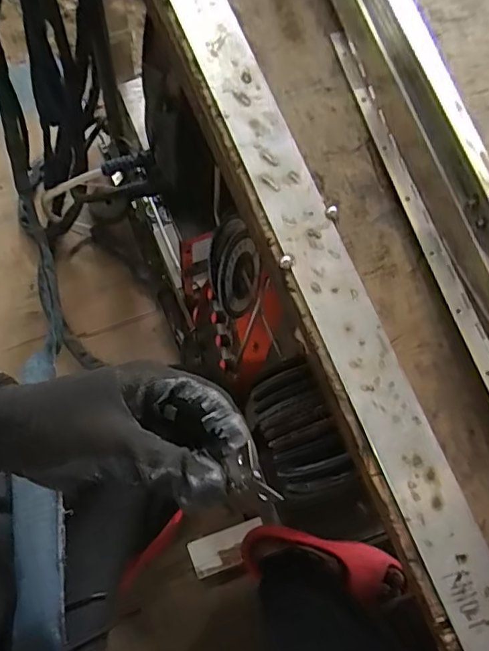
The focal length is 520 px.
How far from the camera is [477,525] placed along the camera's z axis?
1.153 ft

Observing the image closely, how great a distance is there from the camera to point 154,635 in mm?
900

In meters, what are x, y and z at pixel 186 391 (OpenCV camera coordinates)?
(-0.030, 0.036, 0.259)

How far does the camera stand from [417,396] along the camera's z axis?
385 millimetres

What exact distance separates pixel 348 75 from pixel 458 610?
0.432 m

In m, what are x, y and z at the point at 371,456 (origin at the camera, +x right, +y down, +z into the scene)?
(0.087, 0.095, 0.362)

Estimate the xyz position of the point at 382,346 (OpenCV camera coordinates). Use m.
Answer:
(0.099, 0.021, 0.396)

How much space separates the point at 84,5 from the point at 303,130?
0.719 metres

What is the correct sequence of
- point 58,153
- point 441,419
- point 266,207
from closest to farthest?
1. point 441,419
2. point 266,207
3. point 58,153

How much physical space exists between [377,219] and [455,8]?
0.787ft

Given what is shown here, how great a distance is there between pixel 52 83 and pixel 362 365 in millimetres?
948

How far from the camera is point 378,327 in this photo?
402mm

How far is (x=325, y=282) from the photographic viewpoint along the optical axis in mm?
411

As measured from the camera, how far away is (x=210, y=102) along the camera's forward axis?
0.472m

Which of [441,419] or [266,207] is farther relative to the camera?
[266,207]

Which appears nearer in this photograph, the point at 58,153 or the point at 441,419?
the point at 441,419

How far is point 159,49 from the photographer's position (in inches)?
29.47

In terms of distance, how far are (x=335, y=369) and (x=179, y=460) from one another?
178mm

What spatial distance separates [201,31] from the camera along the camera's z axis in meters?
0.499

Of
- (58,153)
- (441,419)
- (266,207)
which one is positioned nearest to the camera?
(441,419)

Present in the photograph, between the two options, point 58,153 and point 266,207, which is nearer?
point 266,207

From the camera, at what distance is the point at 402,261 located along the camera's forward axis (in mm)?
430

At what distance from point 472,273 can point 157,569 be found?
0.828 m
